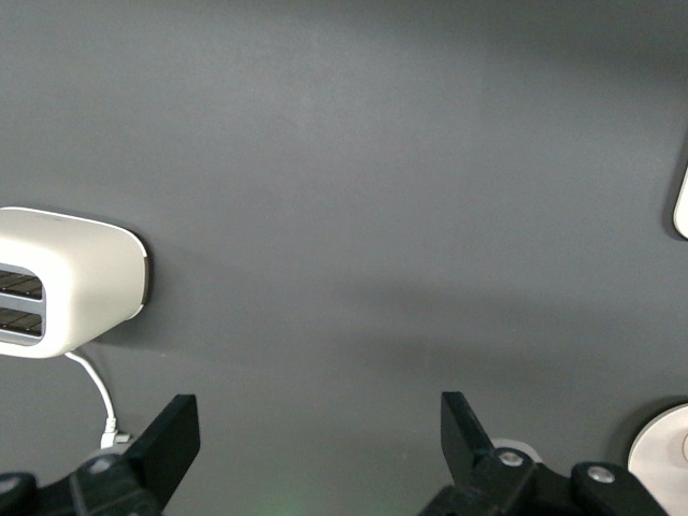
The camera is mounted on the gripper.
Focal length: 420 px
> How much distance separates the camera from the white toaster @ (65, 281)?
(A) 209 millimetres (B) 880 millimetres (C) 429 millimetres
(C) 429 millimetres
> i need the depth for the spot at (326, 311)
(A) 583 millimetres (B) 306 millimetres (C) 1111 millimetres
(A) 583 millimetres
> how much further back is the spot at (127, 424) compared to the spot at (567, 214)
(A) 179 millimetres (B) 106 millimetres
(B) 106 millimetres
> Is the spot at (634, 72) more than 900 millimetres from where the picture was taken?
(A) Yes (B) No
(B) No
> Could you estimate how far the spot at (54, 94) is from the camera?
(A) 339 millimetres (B) 541 millimetres
(B) 541 millimetres
> So how far away from us is the spot at (333, 148) in this picture?
(A) 535 millimetres (B) 291 millimetres
(A) 535 millimetres
